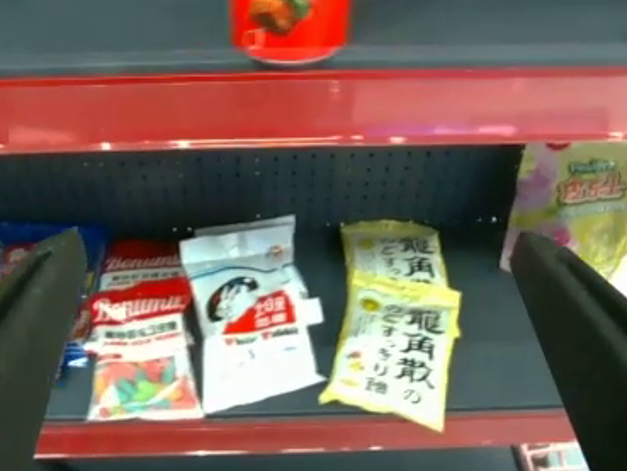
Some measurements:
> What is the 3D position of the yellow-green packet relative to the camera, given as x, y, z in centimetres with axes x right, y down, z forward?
[17.7, 6.3, 67.1]
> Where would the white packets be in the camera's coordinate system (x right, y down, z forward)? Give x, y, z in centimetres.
[0.1, 5.4, 66.1]
